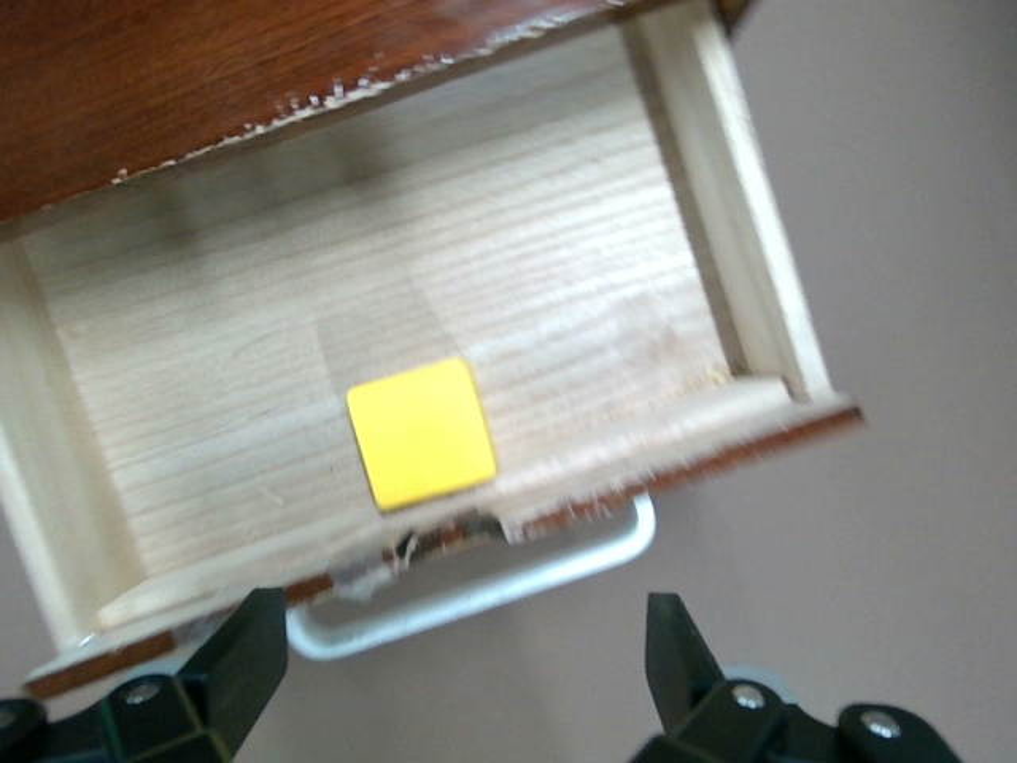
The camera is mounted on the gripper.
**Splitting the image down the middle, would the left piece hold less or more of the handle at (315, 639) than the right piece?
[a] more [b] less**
a

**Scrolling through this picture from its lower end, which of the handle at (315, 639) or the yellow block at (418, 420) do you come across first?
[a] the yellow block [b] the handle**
b

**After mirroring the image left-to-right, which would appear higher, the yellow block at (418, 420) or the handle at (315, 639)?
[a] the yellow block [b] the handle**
a

